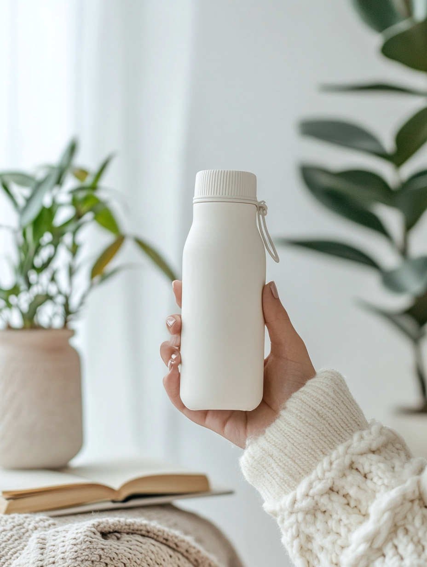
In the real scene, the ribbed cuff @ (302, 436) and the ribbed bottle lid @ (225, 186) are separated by 0.205 metres, point to point.
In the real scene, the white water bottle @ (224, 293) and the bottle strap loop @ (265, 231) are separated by 0.067 metres, point to point.
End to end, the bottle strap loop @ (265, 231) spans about 0.050 metres.
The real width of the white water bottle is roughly 0.058 metres.
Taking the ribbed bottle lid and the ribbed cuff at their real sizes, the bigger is the ribbed cuff.
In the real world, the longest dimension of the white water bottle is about 0.179 metres.
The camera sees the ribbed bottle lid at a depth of 0.635 metres.
